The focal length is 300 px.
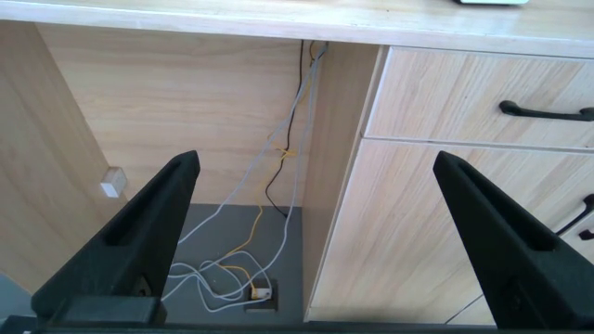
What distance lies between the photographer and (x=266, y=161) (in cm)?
118.9

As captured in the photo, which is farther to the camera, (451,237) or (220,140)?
(220,140)

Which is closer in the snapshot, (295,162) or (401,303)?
(401,303)

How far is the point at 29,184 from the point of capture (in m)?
0.85

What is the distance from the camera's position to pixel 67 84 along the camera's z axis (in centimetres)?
96.7

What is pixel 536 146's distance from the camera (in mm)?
445

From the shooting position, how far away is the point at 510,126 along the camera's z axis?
0.42 meters

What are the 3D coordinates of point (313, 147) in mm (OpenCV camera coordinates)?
(53, -87, 984)

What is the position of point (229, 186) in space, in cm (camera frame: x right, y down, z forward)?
(-26.9, 4.0, 129.4)

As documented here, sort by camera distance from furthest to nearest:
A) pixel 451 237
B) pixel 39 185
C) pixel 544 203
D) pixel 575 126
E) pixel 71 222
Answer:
pixel 71 222, pixel 39 185, pixel 451 237, pixel 544 203, pixel 575 126

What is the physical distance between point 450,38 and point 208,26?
0.835 ft

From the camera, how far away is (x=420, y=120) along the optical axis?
414 mm

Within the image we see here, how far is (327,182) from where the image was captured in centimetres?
69.0

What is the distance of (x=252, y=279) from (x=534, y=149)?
96.9 cm

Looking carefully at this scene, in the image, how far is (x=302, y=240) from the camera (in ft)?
4.19

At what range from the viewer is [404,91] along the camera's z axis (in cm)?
38.3

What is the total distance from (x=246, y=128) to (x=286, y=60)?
282 mm

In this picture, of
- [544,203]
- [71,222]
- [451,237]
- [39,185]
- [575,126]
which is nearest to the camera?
[575,126]

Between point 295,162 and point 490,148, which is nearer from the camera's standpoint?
point 490,148

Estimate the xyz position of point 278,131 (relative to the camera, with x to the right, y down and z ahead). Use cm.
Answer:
(-5.8, -15.3, 108.1)

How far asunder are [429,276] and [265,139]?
65.9 cm

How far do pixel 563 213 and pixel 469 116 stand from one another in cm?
32.1

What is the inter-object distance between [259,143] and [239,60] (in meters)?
0.31
